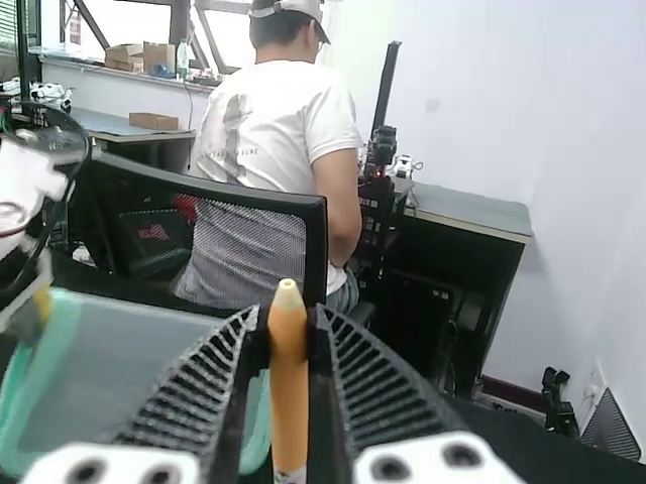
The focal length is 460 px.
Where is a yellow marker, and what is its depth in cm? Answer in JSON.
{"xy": [288, 315], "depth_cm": 12.8}
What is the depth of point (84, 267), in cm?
70.3
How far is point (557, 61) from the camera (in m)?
1.661
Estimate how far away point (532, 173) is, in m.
1.764
